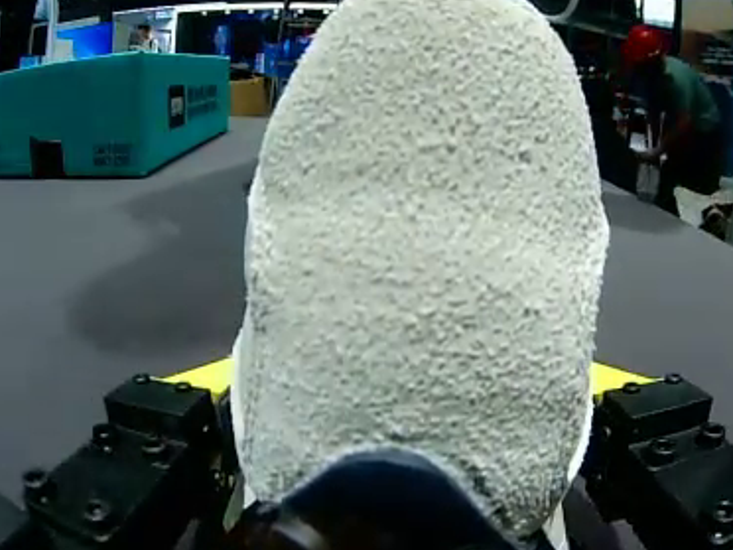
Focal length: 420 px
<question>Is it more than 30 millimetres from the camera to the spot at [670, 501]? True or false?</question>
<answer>True</answer>
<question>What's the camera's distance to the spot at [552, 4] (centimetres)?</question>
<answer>196.0 centimetres</answer>
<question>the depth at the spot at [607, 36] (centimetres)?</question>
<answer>213.6 centimetres</answer>
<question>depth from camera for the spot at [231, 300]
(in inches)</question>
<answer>8.4 inches</answer>
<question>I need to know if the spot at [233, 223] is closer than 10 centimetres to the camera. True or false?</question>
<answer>False</answer>
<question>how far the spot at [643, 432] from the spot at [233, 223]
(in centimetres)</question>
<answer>30.2 centimetres</answer>
